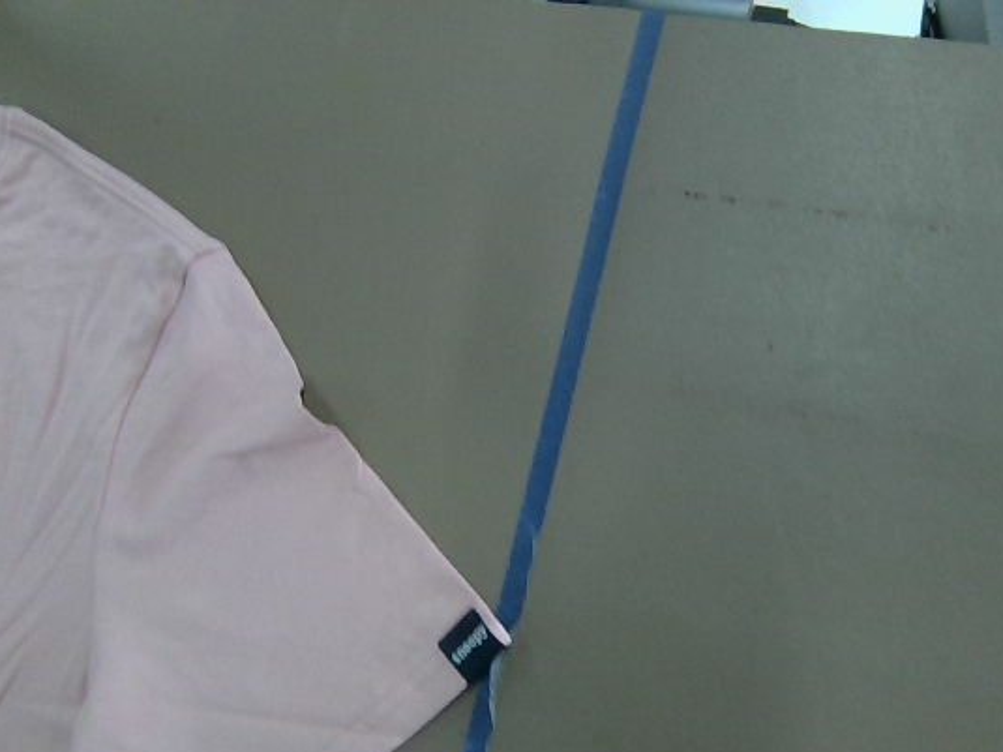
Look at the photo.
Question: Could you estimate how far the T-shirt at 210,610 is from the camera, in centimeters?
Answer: About 35 centimeters

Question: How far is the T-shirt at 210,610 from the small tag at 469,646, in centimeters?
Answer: About 11 centimeters

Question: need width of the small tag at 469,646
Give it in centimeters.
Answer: About 2 centimeters

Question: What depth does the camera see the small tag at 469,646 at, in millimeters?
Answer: About 328 millimeters

